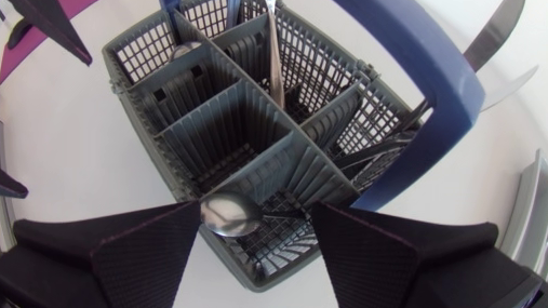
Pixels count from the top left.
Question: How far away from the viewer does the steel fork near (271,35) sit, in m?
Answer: 0.197 meters.

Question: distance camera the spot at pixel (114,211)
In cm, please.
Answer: 22.1 centimeters.

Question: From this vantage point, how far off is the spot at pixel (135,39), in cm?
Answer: 17.5 centimeters.

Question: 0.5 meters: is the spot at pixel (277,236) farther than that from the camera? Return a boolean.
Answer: False

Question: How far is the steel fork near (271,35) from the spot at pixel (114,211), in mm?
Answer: 241 millimeters.

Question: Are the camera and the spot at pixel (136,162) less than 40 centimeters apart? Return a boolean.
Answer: True

